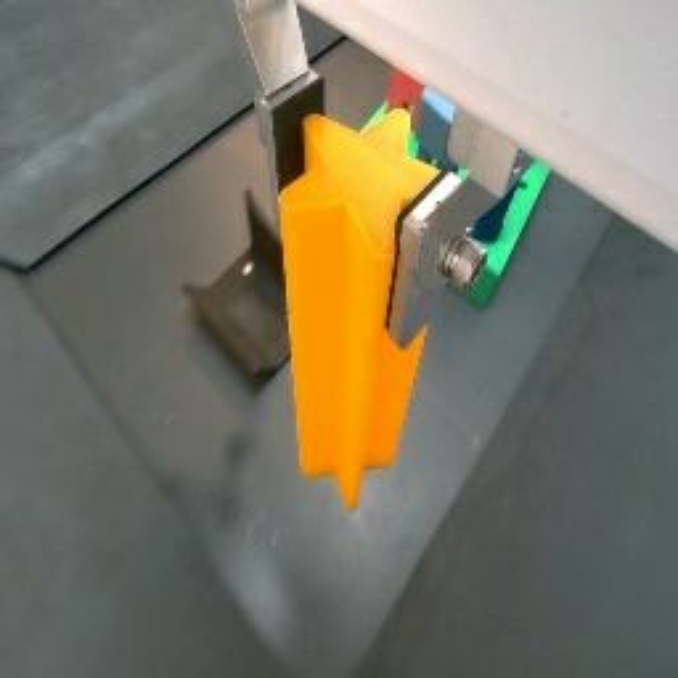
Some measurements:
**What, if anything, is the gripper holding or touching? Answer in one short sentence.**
The gripper is holding an orange star-shaped bar.

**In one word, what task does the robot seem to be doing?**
Insertion

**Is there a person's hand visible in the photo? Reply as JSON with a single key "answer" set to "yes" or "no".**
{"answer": "no"}

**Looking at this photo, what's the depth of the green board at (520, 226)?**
19.7 in.

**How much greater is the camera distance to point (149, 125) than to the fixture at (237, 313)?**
3.4 in.

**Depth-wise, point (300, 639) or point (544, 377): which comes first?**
Point (300, 639).

